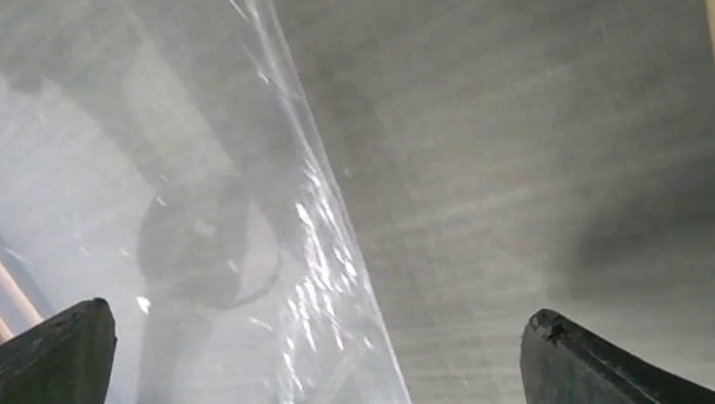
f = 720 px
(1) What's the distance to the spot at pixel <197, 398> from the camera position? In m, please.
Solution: ~0.298 m
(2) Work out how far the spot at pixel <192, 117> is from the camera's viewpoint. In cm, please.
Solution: ~18.8 cm
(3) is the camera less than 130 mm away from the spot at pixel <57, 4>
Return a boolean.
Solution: false
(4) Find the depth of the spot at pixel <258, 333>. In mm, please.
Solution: ~236 mm
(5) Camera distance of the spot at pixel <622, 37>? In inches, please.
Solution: ~4.6 in
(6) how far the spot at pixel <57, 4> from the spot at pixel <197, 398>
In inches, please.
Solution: ~6.8 in
